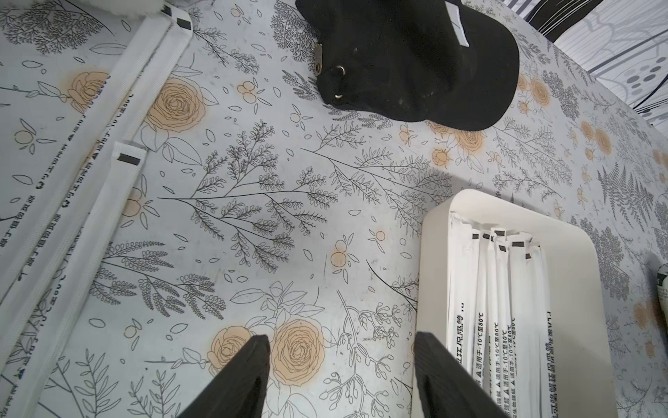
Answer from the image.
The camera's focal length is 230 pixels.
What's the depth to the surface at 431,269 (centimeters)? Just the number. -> 18.6
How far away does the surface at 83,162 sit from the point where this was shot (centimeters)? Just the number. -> 13.8
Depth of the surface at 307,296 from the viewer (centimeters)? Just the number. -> 16.7
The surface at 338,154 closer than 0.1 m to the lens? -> No
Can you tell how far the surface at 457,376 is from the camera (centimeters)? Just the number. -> 6.9
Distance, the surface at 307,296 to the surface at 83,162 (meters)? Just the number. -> 0.156
